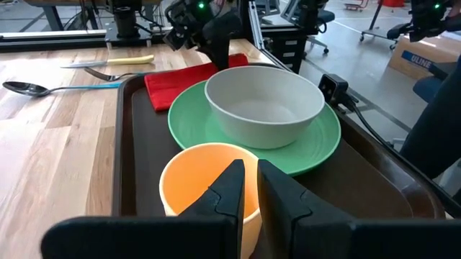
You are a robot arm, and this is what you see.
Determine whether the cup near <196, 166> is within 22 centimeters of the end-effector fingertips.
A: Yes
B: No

A

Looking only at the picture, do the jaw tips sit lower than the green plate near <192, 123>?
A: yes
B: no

A

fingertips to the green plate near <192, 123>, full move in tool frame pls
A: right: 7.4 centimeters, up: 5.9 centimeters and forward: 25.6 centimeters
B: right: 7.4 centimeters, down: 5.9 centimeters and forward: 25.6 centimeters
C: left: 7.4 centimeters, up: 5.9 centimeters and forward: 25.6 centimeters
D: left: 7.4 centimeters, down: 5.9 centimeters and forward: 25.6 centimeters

D

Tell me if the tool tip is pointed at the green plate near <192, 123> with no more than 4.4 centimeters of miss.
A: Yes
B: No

B

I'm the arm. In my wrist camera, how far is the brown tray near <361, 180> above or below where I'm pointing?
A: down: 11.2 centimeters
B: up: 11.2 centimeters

A

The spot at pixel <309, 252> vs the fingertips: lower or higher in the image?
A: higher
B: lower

B

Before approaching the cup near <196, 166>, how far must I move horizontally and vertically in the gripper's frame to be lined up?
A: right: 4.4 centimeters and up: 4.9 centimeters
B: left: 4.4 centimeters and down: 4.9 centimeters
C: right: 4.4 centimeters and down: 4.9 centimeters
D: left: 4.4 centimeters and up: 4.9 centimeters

B

